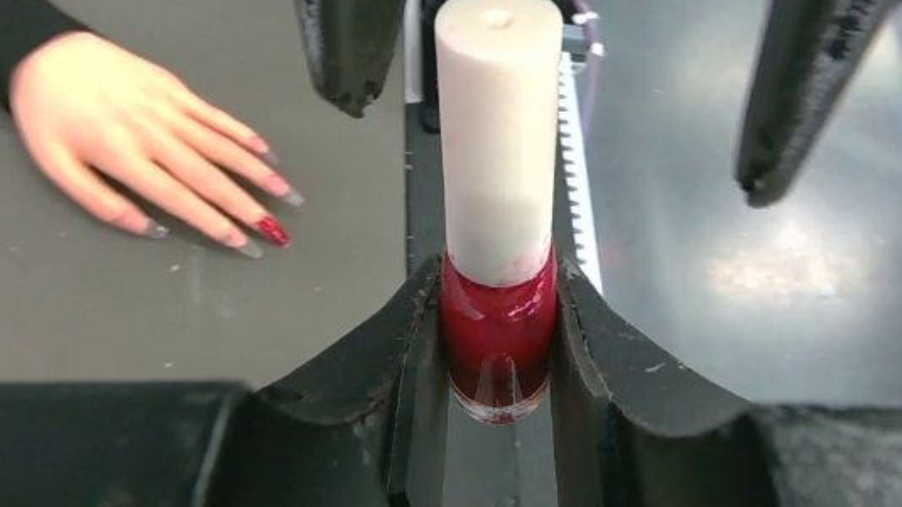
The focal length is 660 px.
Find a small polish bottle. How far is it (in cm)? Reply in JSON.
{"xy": [495, 32], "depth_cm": 7.3}
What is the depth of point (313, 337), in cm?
38.1
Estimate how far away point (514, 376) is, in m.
0.112
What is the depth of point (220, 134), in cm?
39.1
